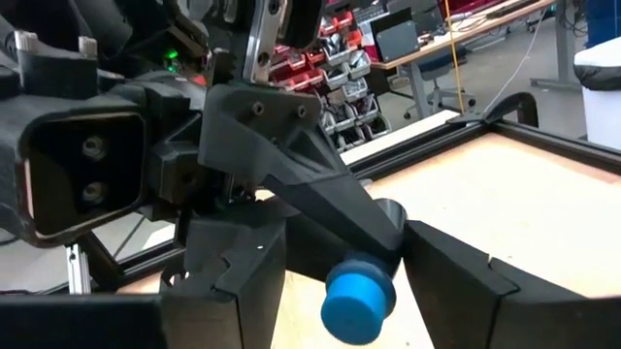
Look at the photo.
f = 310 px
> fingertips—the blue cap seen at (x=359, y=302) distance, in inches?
1.2
